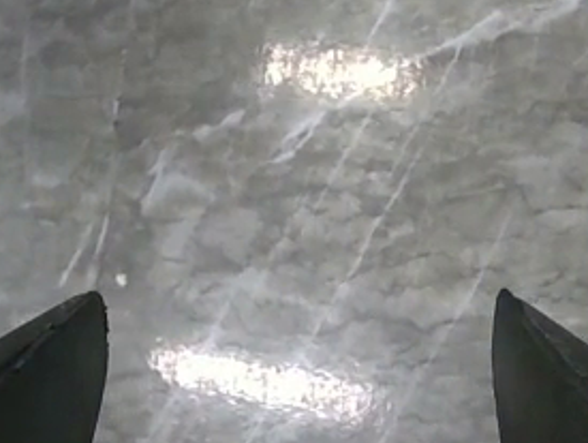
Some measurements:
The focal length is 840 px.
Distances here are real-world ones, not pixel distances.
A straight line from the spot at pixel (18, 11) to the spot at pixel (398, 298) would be 0.159 m long.
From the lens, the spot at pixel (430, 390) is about 0.254 m away.
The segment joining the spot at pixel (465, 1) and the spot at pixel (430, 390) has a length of 0.116 m.
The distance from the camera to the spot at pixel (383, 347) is 0.257 m.
